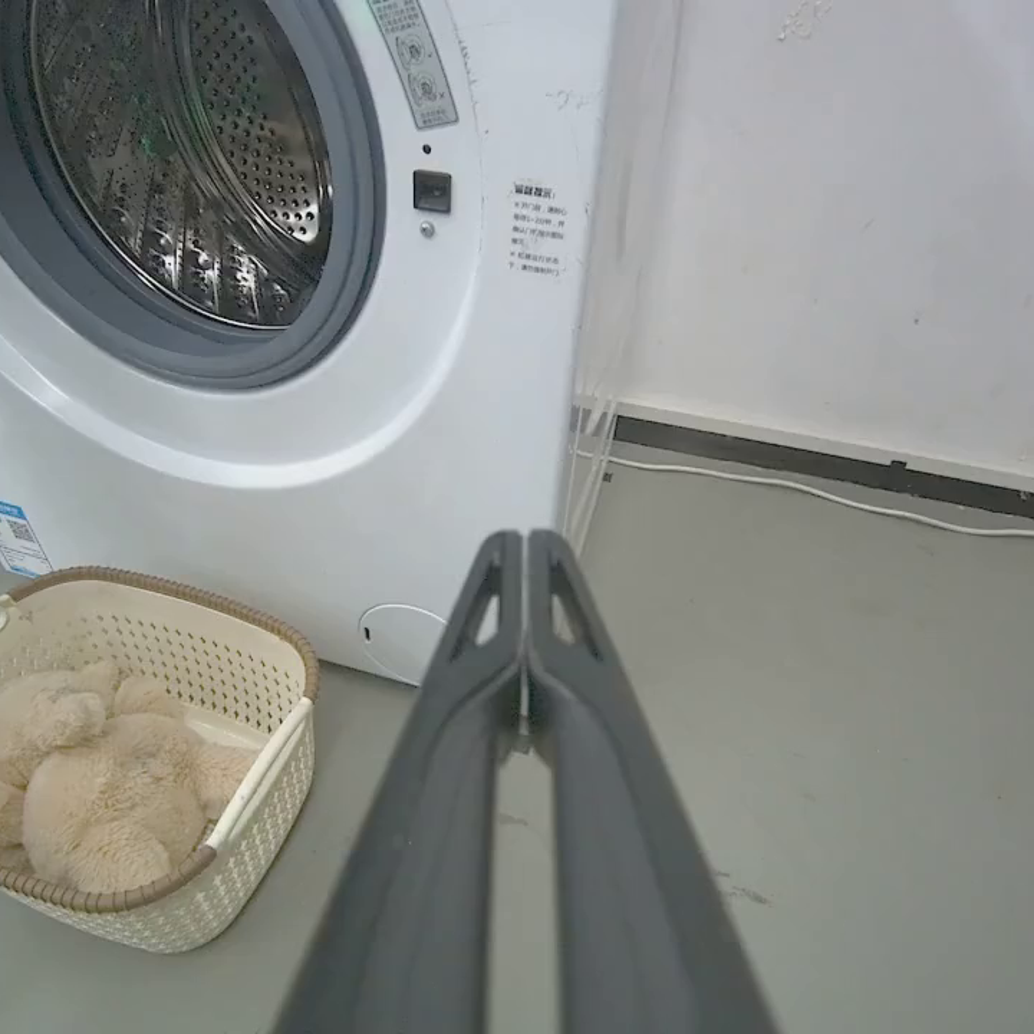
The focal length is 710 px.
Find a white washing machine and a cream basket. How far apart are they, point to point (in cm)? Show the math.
White washing machine: at (259, 220), depth ~ 51.3 cm
Cream basket: at (86, 615), depth ~ 62.1 cm
Gap in the image plane ~ 36.1 cm
Depth gap = 62.1 - 51.3 = 10.8 cm
Straight-line distance = sqrt(gap in the image plane**2 + depth gap**2) = sqrt(36.1**2 + 10.8**2) = 37.7 cm
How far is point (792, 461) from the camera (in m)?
0.992
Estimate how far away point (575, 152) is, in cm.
35.3
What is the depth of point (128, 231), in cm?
56.1
